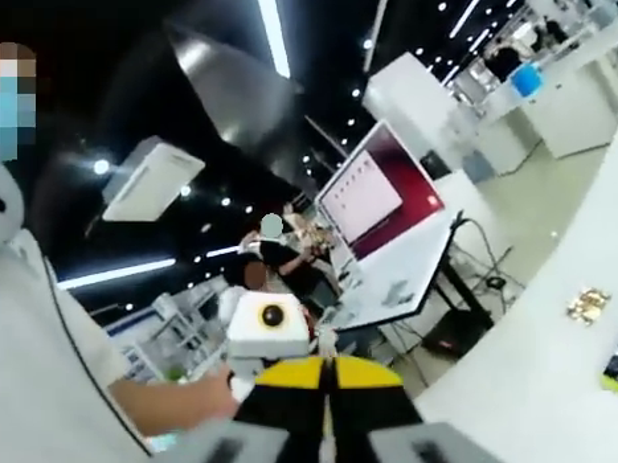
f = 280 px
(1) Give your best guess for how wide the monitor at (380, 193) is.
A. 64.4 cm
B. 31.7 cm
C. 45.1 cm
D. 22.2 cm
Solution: D
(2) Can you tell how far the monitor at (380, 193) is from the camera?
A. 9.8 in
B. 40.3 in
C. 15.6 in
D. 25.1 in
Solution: D
